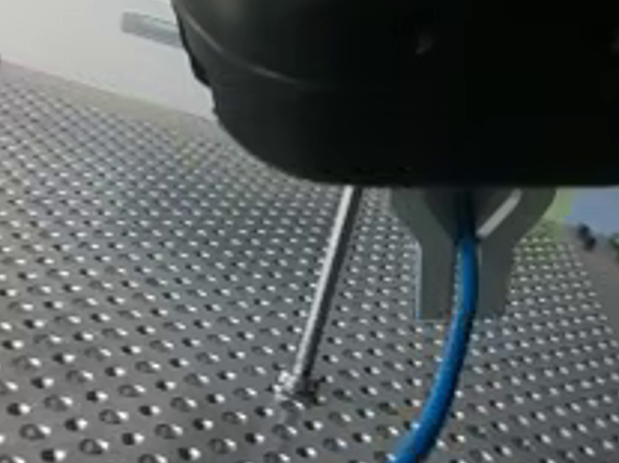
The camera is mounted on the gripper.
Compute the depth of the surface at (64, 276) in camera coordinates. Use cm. 43.1 centimeters
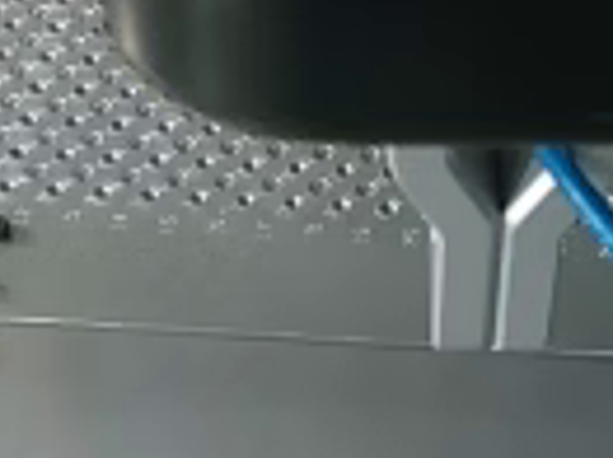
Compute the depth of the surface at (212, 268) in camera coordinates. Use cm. 56.8 centimeters
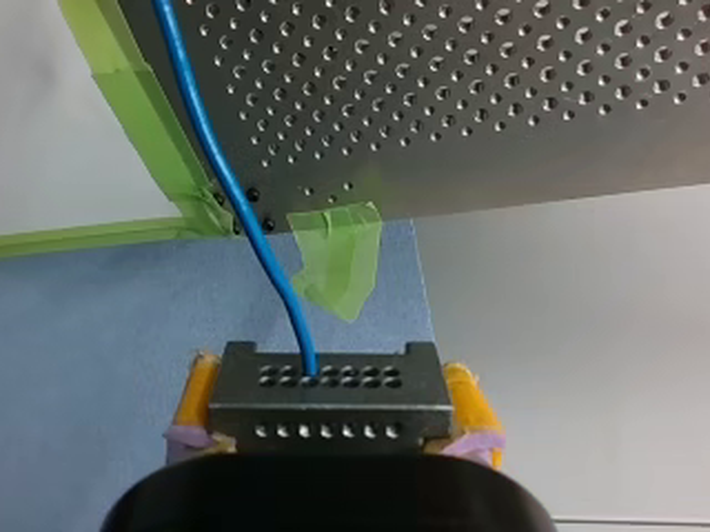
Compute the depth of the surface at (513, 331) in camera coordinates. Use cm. 69.5 centimeters
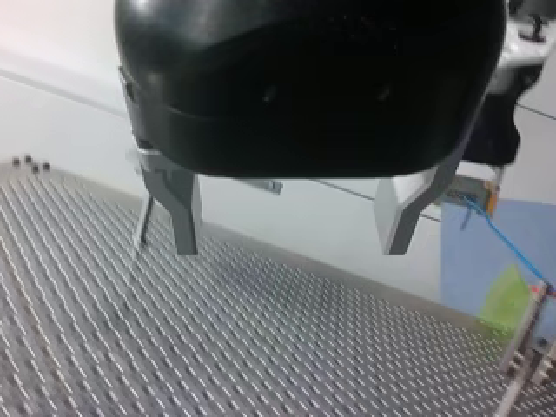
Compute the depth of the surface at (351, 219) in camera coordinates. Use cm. 119.6 centimeters
